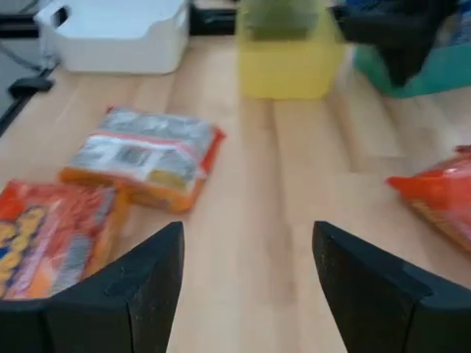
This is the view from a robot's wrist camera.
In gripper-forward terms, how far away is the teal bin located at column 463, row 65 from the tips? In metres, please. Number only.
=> 0.33
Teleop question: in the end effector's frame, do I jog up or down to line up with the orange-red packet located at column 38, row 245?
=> down
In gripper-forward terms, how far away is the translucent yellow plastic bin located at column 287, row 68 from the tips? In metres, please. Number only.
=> 0.31
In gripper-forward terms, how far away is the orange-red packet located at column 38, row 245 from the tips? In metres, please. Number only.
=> 0.10
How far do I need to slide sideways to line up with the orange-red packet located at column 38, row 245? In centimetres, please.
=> 14 to the left
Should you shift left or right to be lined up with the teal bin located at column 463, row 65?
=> right
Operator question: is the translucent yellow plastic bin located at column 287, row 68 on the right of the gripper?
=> yep
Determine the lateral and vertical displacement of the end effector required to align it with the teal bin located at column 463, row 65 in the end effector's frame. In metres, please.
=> 0.29 to the right, 0.05 up
